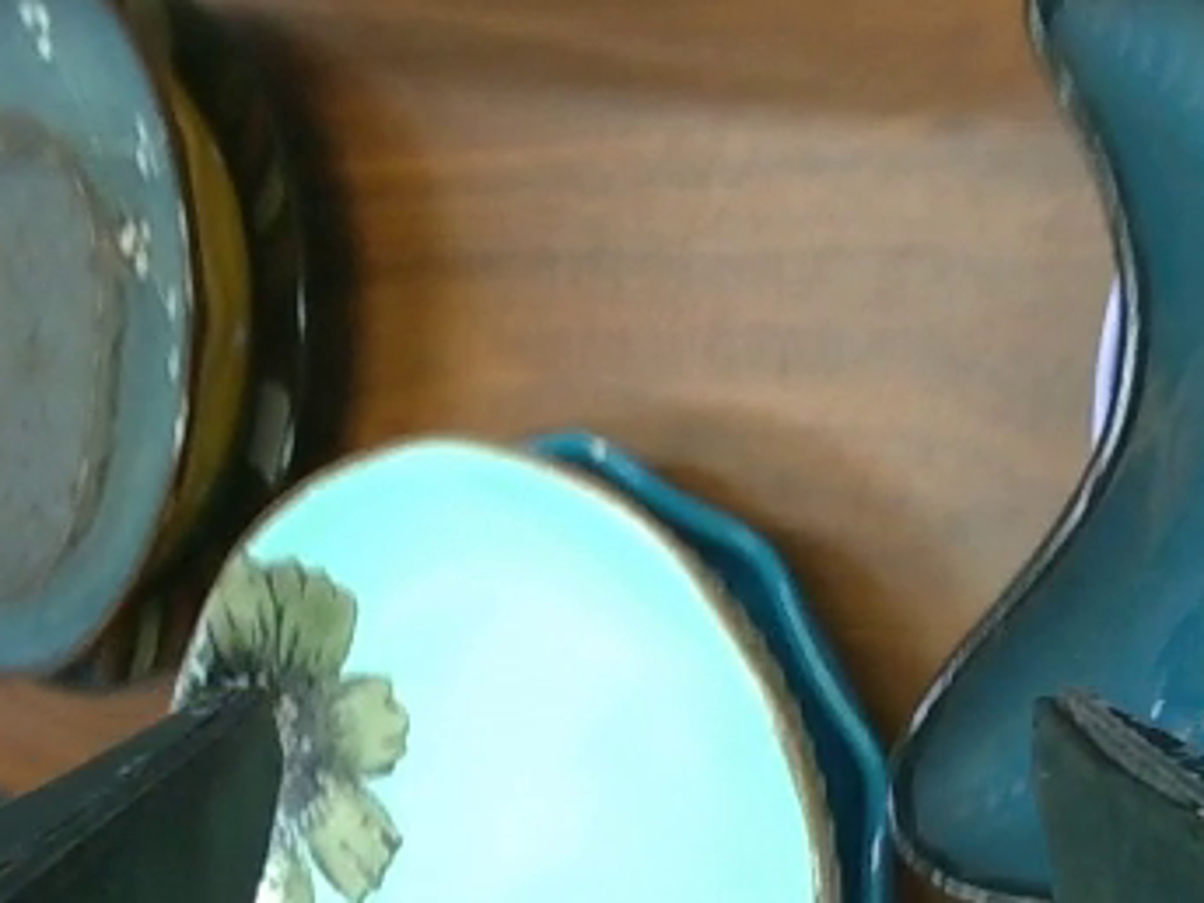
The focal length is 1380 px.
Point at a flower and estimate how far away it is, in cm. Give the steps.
Location: (278, 621)
Opposite edges: (239, 554), (360, 901)
Span in the image = √((360 − 239)² + (901 − 554)²) = 367 px
Physical span ≈ 9.3 cm
Depth = focal length × physical span / span in the image = 1380 × 9.3 / 367 = 35.0 cm
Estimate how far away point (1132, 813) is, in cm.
11.7
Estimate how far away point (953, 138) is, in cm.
28.9
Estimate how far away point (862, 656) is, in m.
0.303
